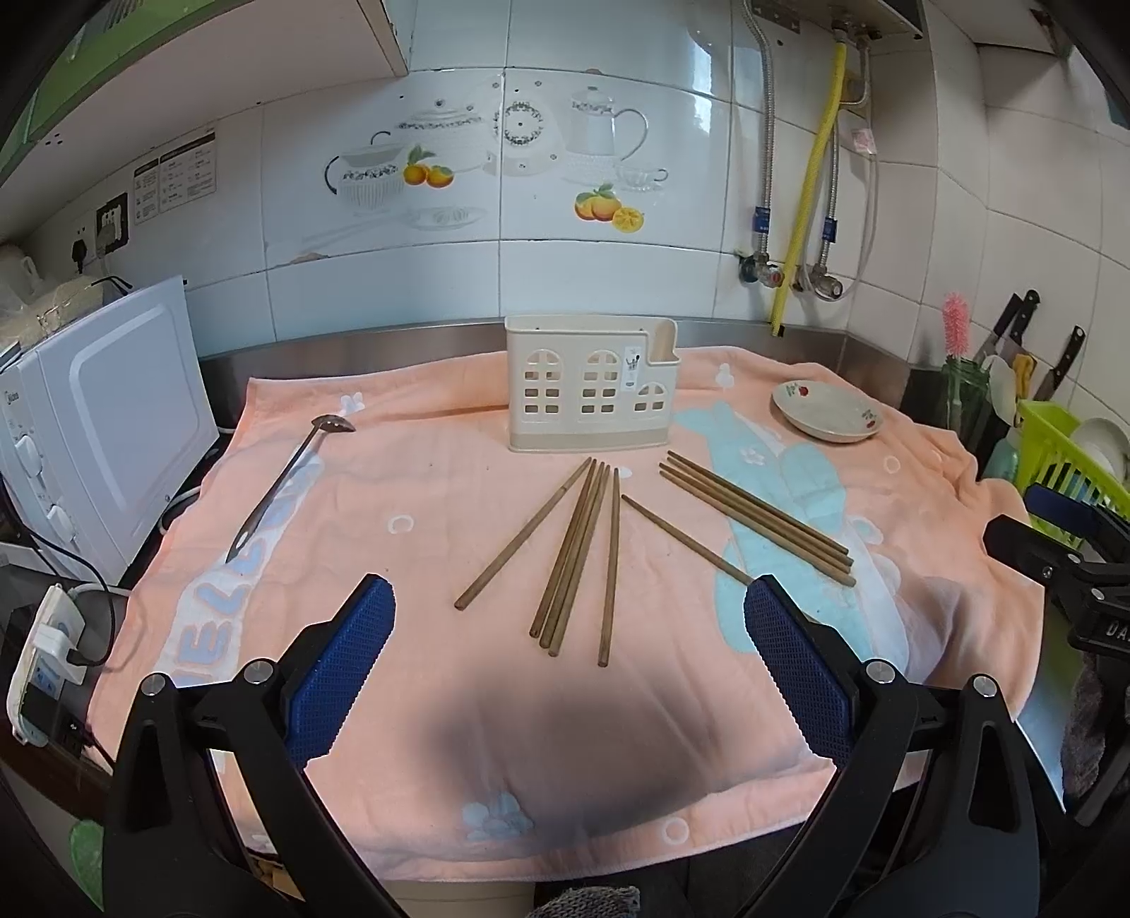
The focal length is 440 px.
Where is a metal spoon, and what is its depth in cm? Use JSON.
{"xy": [327, 422], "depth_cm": 46.4}
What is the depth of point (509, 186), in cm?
47.8
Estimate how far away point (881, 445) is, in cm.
51.0
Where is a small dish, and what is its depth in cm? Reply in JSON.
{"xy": [830, 412], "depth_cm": 60.6}
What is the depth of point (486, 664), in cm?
26.2
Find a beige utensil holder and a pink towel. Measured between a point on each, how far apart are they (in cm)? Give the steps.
Beige utensil holder: at (590, 380), depth ~ 45.5 cm
Pink towel: at (480, 757), depth ~ 20.4 cm
Offset in the image plane ~ 26.5 cm
Depth offset = 45.5 - 20.4 = 25.1 cm
Total distance = sqrt(offset in the image plane**2 + depth offset**2) = sqrt(26.5**2 + 25.1**2) = 36.5 cm
